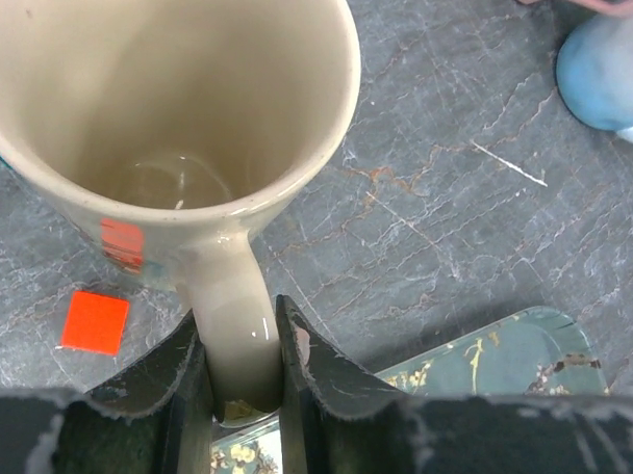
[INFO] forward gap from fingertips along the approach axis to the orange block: 2.6 centimeters
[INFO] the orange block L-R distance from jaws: 6.8 centimeters left
